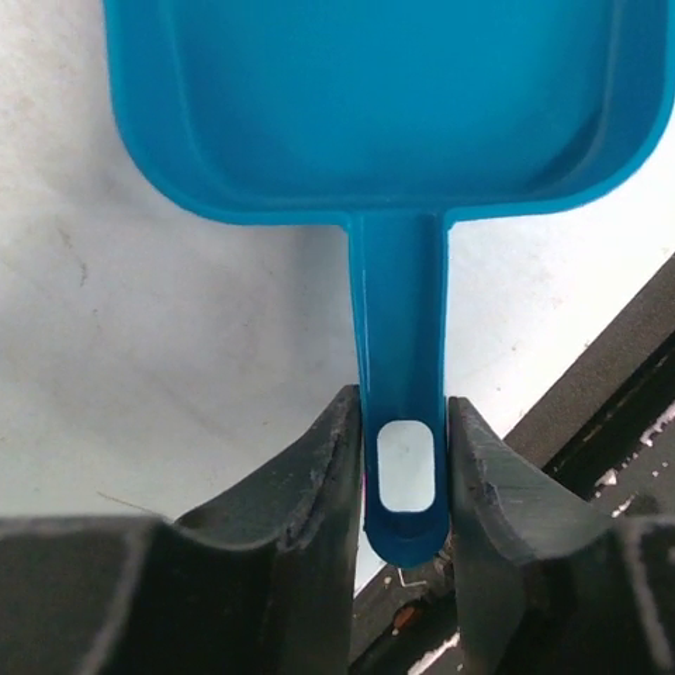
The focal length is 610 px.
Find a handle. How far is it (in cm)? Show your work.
Location: (395, 238)
Endpoints: (397, 211), (400, 565)
Apparent size = sqrt((400 - 397)^2 + (565 - 211)^2) = 354 px
Actual size: about 7.7 cm
Depth = focal length * actual size / apparent size = 610 * 7.7 / 354 = 13.3 cm
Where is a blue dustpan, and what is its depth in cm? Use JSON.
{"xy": [387, 118], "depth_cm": 14.2}
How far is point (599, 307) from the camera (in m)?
0.16
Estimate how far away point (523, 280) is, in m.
0.16
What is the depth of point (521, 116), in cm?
14.1
